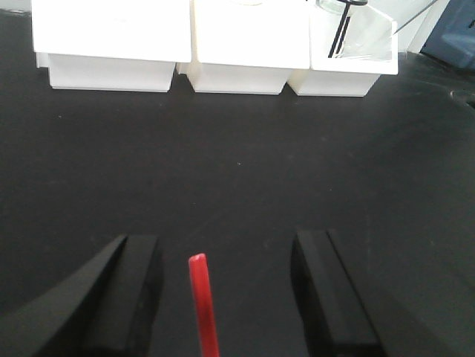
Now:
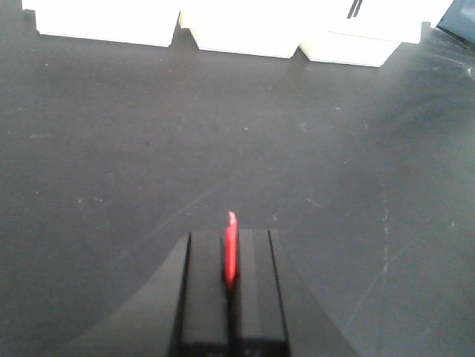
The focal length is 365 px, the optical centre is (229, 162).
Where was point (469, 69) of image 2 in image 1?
[451, 92]
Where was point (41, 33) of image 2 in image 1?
[54, 87]
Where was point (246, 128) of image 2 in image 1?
[238, 163]
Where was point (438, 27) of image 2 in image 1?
[421, 52]
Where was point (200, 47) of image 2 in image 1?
[196, 90]
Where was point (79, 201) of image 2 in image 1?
[92, 238]
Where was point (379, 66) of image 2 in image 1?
[363, 96]
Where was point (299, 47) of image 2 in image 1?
[287, 83]
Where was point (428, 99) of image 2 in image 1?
[410, 124]
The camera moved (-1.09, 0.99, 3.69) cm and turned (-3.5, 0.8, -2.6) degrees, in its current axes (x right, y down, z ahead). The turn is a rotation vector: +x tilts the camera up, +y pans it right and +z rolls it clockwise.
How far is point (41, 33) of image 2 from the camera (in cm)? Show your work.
Same point in image 1: (54, 87)
Lens distortion: small
With the camera's turn undone = (54, 87) rotated by (3.5, -0.8, 2.6) degrees = (49, 55)
Shift in y = 55 - 33 = 22 px
Pixels from centre = 55 - 162 = -107 px
Depth = (focal length · move down - pixels from centre · move ahead) / shift = (365 · 0.99 - (-107) · 3.69) / 22 = (361.35 - (-394.83)) / 22 = 756.18 / 22 = 34.4 cm
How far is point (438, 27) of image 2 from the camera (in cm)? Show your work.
Same point in image 1: (421, 52)
Lens distortion: small
With the camera's turn undone = (421, 52) rotated by (3.5, -0.8, 2.6) degrees = (424, 37)
Shift in x = 424 - 438 = -14 px
Pixels from centre = 424 - 229 = 195 px
Depth = (focal length · move right - pixels from centre · move ahead) / shift = (365 · (-1.09) - 195 · 3.69) / (-14) = (-397.85 - 719.55) / (-14) = -1117.4 / (-14) = 79.8 cm
